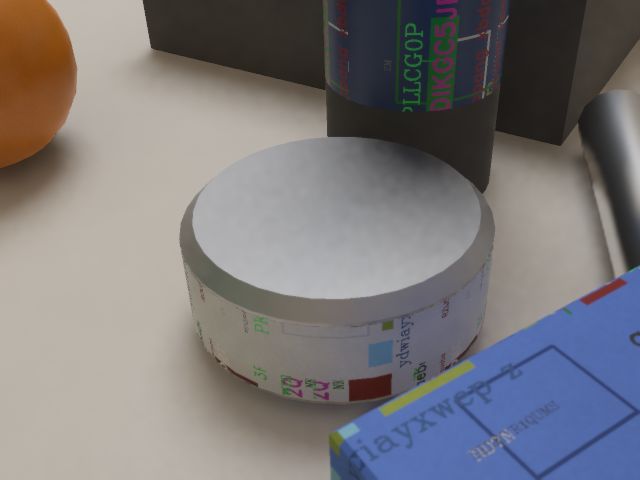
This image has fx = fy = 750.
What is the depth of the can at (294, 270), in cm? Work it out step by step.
Physical size: about 7.8 cm
Endpoints: (184, 270), (490, 270)
Apparent size = 490 - 184 = 306 px
Distance = focal length * physical size / apparent size = 750 * 7.8 / 306 = 19.1 cm
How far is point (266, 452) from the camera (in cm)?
18.0
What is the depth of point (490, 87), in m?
0.240
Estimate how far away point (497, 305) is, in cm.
21.9
